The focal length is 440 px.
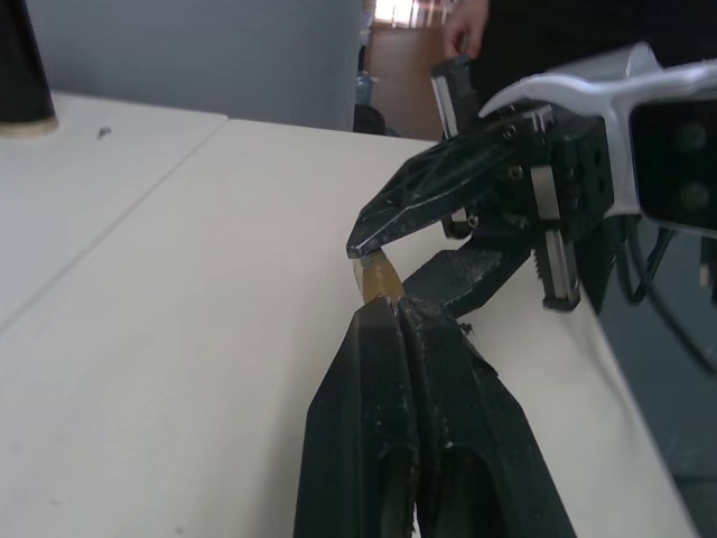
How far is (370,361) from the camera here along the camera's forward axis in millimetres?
70

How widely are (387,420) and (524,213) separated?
0.358 feet

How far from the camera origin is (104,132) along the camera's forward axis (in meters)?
0.500

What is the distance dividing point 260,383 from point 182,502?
70mm

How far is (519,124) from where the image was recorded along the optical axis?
0.440 feet

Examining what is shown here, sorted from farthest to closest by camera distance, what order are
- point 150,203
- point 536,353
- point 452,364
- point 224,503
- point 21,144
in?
point 21,144 > point 150,203 > point 536,353 > point 224,503 > point 452,364

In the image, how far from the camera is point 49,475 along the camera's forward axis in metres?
0.198

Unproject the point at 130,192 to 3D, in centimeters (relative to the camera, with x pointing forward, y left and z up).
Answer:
(40.2, 20.7, 7.2)

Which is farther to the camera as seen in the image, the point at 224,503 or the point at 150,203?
the point at 150,203

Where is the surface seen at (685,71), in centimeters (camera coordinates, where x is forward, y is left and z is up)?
(12.8, -9.6, 5.9)

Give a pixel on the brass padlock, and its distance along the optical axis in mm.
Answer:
(378, 277), 106 mm

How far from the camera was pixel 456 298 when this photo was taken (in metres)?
0.142

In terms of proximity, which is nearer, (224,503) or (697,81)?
(697,81)

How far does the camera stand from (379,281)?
0.106 m

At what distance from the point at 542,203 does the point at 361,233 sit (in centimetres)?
6.3

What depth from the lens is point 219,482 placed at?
0.200 meters

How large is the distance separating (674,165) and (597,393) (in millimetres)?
165

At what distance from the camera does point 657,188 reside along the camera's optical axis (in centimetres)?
14.1
